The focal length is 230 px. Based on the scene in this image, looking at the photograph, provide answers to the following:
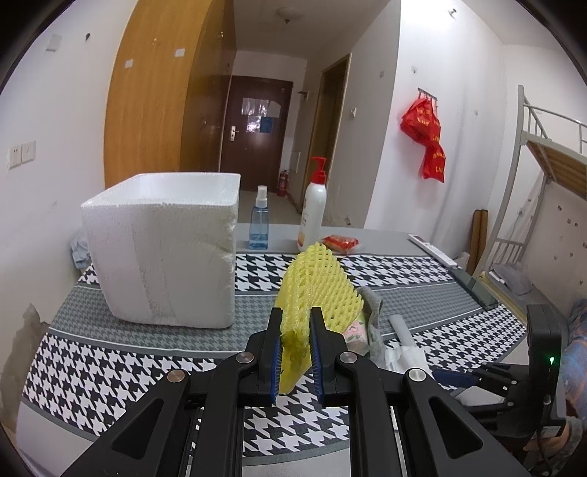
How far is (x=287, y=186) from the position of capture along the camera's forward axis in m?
3.733

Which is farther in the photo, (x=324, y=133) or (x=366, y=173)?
(x=324, y=133)

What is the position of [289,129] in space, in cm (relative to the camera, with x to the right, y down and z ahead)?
(-10.2, -212.8, 341.2)

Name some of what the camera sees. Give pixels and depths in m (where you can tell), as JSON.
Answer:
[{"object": "foam box", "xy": [161, 250], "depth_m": 0.196}, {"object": "crinkled red packet", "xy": [341, 243], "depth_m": 0.503}, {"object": "small floral packet", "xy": [354, 332], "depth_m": 0.222}, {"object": "clear blue spray bottle", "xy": [259, 224]}, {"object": "white pump bottle", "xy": [314, 213], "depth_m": 0.426}]

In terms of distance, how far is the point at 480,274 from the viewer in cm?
120.2

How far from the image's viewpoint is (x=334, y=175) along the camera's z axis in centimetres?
204.4

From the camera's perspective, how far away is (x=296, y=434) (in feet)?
0.532

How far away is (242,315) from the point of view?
29.5cm

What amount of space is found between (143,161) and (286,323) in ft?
4.948

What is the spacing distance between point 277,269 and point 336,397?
348 millimetres

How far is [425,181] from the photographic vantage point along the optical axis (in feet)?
4.825

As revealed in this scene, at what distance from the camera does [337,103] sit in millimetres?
2060

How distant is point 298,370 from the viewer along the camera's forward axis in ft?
0.375

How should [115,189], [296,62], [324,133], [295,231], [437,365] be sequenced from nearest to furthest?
[115,189]
[437,365]
[295,231]
[324,133]
[296,62]

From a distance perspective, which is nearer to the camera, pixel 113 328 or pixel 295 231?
pixel 113 328

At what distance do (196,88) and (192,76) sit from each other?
17.9 centimetres

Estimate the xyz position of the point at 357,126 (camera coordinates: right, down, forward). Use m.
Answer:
(0.507, -1.058, 1.590)

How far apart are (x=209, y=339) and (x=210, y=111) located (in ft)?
7.736
